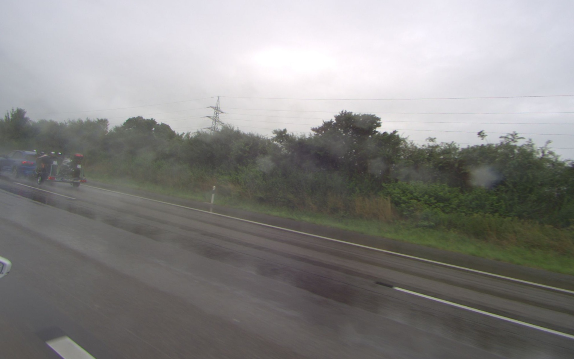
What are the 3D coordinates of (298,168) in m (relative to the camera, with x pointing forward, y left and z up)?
(22.74, -0.80, 1.40)

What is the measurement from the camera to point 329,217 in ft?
56.8

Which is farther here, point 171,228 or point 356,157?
point 356,157

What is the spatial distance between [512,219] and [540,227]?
55.0 inches

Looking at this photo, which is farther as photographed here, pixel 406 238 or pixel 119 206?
pixel 406 238

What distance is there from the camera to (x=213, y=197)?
61.6 feet

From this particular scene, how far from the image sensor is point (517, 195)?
49.3 feet

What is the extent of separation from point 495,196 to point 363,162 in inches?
299

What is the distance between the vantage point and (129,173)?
28837 mm

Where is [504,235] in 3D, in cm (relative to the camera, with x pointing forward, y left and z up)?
(1346, -988, -212)

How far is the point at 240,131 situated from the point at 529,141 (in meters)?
20.4

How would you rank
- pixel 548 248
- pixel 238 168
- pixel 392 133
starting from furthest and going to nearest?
pixel 238 168, pixel 392 133, pixel 548 248

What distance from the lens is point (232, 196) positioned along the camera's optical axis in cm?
2153

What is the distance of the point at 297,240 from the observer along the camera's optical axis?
883cm

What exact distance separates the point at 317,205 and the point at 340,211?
5.78 feet

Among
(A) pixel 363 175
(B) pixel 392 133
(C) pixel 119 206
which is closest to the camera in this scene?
(C) pixel 119 206

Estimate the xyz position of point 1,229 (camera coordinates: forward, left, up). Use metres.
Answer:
(5.59, 5.45, -0.77)

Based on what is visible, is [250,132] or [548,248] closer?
[548,248]

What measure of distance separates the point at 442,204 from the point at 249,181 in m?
13.3

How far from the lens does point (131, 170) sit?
29.2m

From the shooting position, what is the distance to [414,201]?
15992 millimetres

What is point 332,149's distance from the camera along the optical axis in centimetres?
2171

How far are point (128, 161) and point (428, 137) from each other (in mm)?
28656
